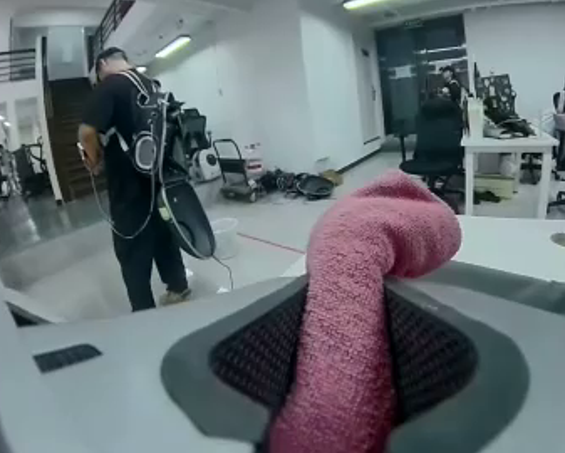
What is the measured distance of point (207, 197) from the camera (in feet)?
11.71

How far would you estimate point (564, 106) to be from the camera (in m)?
1.11

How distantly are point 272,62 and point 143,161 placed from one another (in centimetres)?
271.7

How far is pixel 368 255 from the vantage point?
9.6cm

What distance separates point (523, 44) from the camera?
210.4cm

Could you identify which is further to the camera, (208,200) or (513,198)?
(208,200)

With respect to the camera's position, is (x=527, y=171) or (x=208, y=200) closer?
(x=527, y=171)

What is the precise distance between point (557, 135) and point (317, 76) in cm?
288.4

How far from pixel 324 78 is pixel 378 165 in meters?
1.68

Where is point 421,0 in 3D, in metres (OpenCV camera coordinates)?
(1.998, -3.387, 2.450)

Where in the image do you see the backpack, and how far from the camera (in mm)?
(535, 297), 179 mm

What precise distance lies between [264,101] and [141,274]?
2889mm

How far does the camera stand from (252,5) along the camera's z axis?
112.56 inches

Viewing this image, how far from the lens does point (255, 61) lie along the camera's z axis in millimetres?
3217

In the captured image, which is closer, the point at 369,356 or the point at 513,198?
the point at 369,356

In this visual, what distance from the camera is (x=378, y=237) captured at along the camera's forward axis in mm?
98

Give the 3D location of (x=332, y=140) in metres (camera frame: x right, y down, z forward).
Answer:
(0.702, -1.232, 3.469)

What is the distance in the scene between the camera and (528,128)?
1.00m

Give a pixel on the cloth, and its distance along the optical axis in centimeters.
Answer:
[351, 341], 9.1 centimeters
